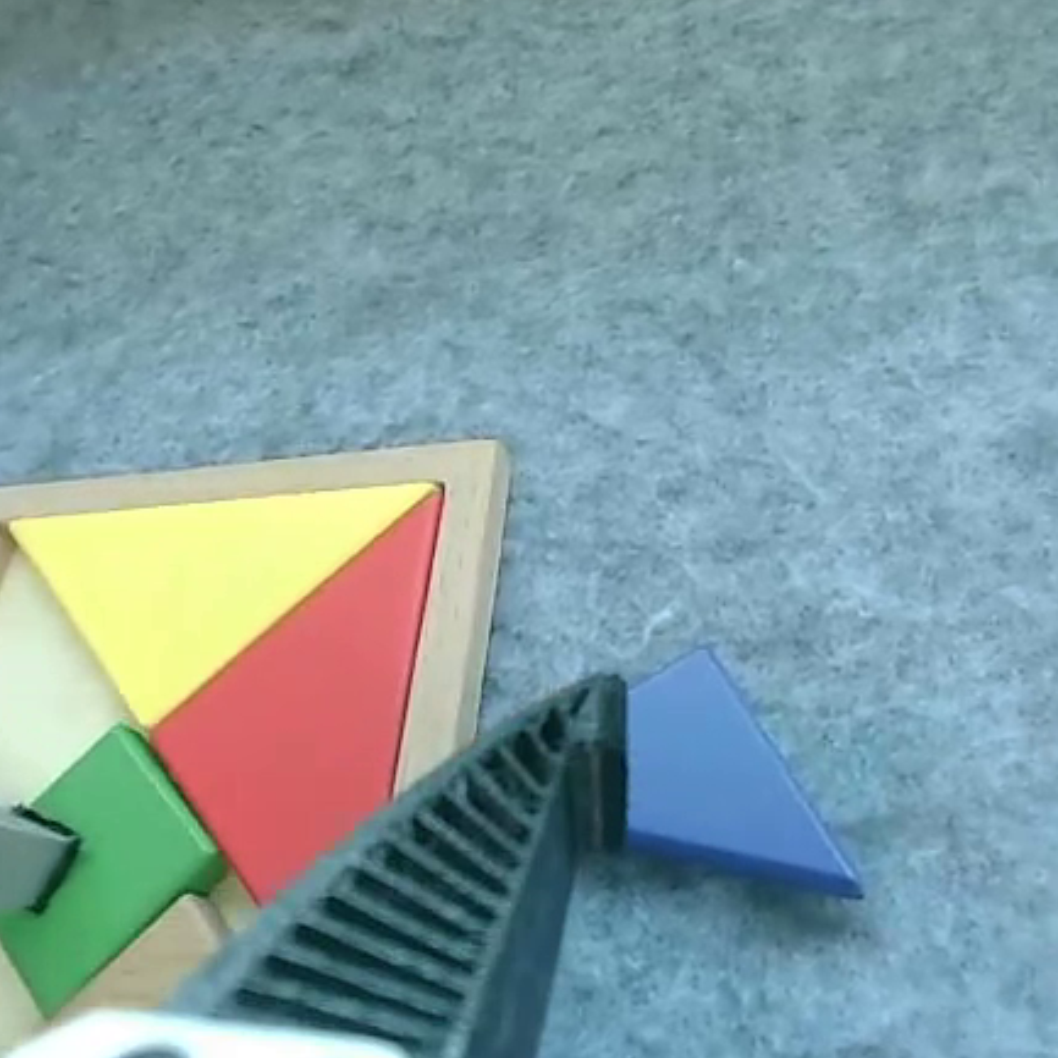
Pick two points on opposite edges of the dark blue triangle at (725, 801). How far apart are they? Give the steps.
Real size ~ 2.6 cm
Edges: (644, 854), (786, 763)
Apparent size = sqrt((786 - 644)**2 + (854 - 763)**2) = 169 px
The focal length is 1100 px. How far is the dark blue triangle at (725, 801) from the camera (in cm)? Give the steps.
Distance = focal length * real size / apparent size = 1100 * 2.6 / 169 = 16.9 cm
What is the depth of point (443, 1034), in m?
0.08
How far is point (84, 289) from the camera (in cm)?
28.4
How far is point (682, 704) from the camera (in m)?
0.18
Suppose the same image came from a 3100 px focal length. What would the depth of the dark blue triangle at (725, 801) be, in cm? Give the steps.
Distance = focal length * real size / apparent size = 3100 * 2.6 / 169 = 47.7 cm
